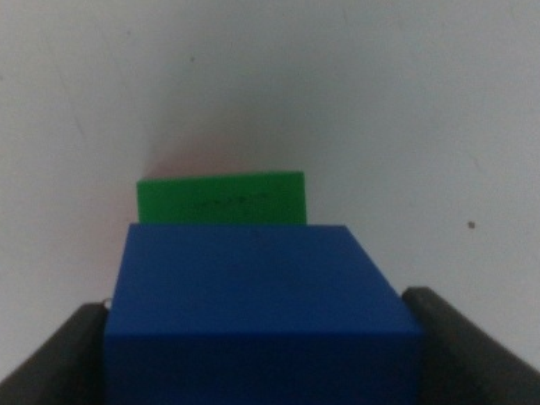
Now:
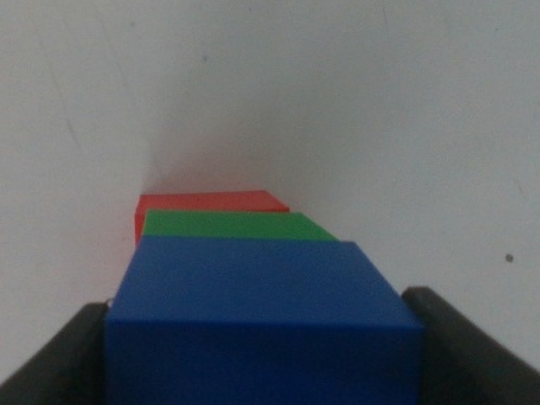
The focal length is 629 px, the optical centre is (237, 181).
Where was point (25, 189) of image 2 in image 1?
[40, 178]
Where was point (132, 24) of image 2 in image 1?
[129, 31]
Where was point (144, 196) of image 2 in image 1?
[145, 179]
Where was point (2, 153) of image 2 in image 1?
[19, 147]
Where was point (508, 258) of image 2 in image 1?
[471, 225]
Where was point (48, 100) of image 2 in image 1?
[57, 100]
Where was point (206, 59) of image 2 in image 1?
[194, 59]
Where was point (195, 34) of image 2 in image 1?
[183, 38]
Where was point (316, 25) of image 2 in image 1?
[288, 27]
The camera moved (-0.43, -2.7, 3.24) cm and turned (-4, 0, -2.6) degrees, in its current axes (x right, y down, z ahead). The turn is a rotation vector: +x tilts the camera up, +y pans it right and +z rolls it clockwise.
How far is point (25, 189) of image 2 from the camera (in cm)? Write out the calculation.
In image 1: (40, 178)
Lens distortion: small
Without the rotation = (40, 178) rotated by (4, 0, 2.6) degrees = (41, 125)
Shift in y = 125 − 189 = -64 px
Pixels from centre = 125 − 181 = -56 px
Depth = (focal length × move down − pixels from centre × move ahead) ÷ shift = (629 × (-2.7) − (-56) × 3.24) ÷ (-64) = (-1698.3 − (-181.44)) ÷ (-64) = -1516.86 ÷ (-64) = 23.7 cm
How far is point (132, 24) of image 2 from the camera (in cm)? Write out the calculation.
In image 1: (129, 31)
Lens distortion: small
Without the rotation = (129, 31) rotated by (4, 0, 2.6) degrees = (135, -21)
Shift in y = -21 − 24 = -45 px
Pixels from centre = -21 − 181 = -202 px
Depth = (focal length × move down − pixels from centre × move ahead) ÷ shift = (629 × (-2.7) − (-202) × 3.24) ÷ (-45) = (-1698.3 − (-654.48)) ÷ (-45) = -1043.82 ÷ (-45) = 23.2 cm
